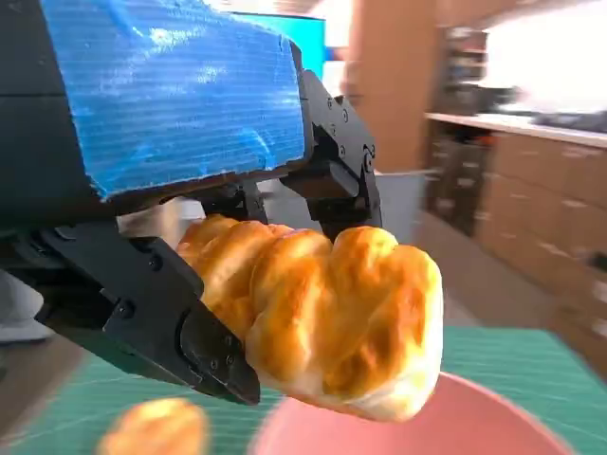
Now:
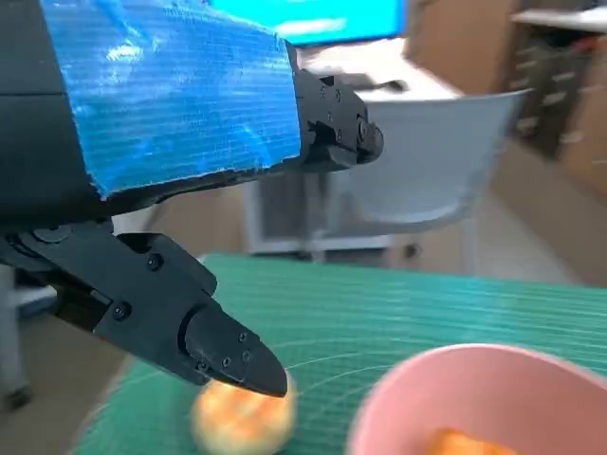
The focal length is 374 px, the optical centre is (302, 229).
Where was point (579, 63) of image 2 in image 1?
[481, 153]
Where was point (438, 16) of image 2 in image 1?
[365, 111]
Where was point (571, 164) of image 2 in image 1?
[485, 238]
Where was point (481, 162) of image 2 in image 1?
[401, 229]
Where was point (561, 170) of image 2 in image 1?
[478, 243]
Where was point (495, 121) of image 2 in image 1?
[409, 193]
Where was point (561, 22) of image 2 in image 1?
[463, 121]
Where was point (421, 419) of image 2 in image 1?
[329, 440]
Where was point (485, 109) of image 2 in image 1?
[400, 182]
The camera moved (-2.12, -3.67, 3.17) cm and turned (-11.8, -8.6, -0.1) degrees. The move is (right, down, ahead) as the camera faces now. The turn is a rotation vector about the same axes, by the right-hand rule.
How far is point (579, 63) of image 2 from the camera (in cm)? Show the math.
In image 1: (481, 153)
Lens distortion: small
Corrected for the turn = (481, 153) rotated by (11.8, 8.6, 0.1) degrees = (573, 57)
Shift in x = 573 - 579 = -6 px, too small to triangulate
Depth ≈ 209.3 cm
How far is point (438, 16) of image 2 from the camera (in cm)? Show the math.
In image 1: (365, 111)
Lens distortion: small
Corrected for the turn = (365, 111) rotated by (11.8, 8.6, 0.1) degrees = (434, 12)
Shift in x = 434 - 438 = -4 px, too small to triangulate
Depth ≈ 294.4 cm
